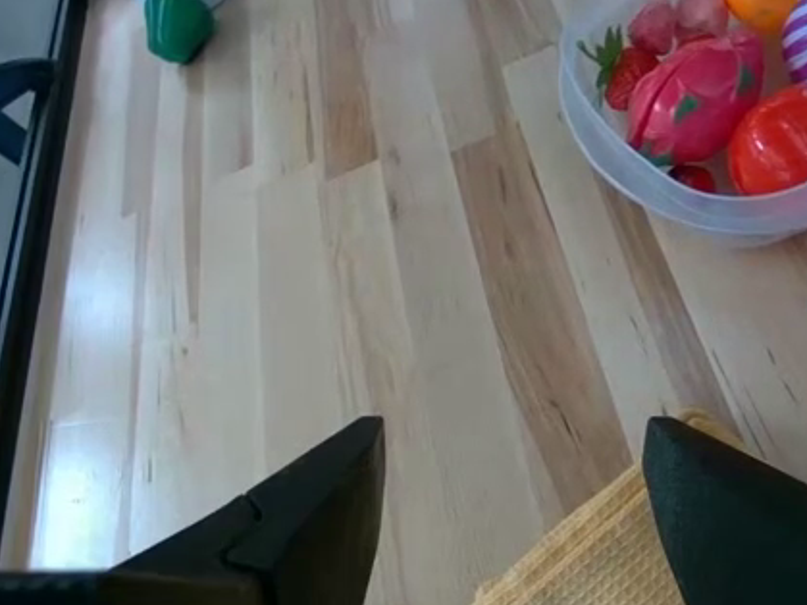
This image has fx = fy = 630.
1. Which sideways direction is away from the produce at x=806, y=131 for the gripper, left or right?
A. right
B. left
B.
2. Would the fingertips undershoot the produce if the gripper advanced 10 in?
A. Yes
B. No
B.
